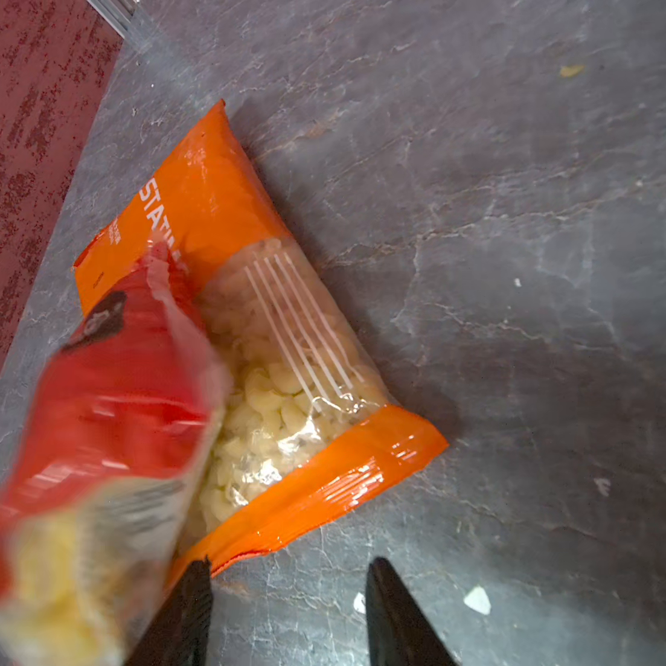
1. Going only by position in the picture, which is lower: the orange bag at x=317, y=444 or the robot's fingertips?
The robot's fingertips.
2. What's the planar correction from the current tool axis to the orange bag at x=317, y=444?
Right by 1.8 cm, down by 2.4 cm.
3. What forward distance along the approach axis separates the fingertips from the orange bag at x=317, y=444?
7.7 cm.
